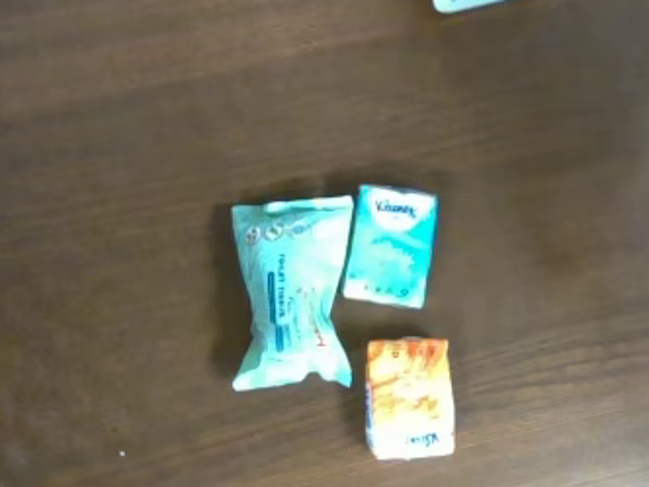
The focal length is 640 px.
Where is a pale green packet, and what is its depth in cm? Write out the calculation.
Pixel: (290, 233)
Edges: (293, 202), (293, 382)
Apparent span = 382 - 202 = 180 px
Real span ≈ 11.5 cm
Distance = focal length * real span / apparent span = 640 * 11.5 / 180 = 40.9 cm
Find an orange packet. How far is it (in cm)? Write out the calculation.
Pixel: (407, 362)
Edges: (407, 339), (413, 458)
Apparent span = sqrt((413 - 407)^2 + (458 - 339)^2) = 119 px
Real span ≈ 7.6 cm
Distance = focal length * real span / apparent span = 640 * 7.6 / 119 = 40.9 cm
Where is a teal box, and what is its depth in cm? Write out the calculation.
Pixel: (393, 229)
Edges: (382, 301), (401, 190)
Apparent span = sqrt((401 - 382)^2 + (301 - 190)^2) = 113 px
Real span ≈ 7.5 cm
Distance = focal length * real span / apparent span = 640 * 7.5 / 113 = 42.5 cm
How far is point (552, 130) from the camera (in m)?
0.46
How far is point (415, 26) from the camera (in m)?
0.46
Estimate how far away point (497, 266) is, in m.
0.44
